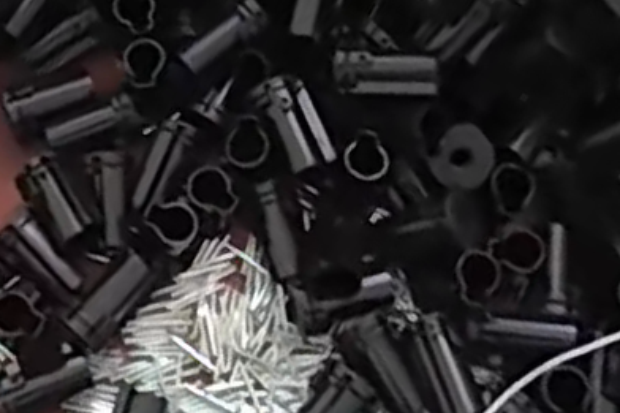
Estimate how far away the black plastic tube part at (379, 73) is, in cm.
34.1
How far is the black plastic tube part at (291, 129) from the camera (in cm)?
34.5
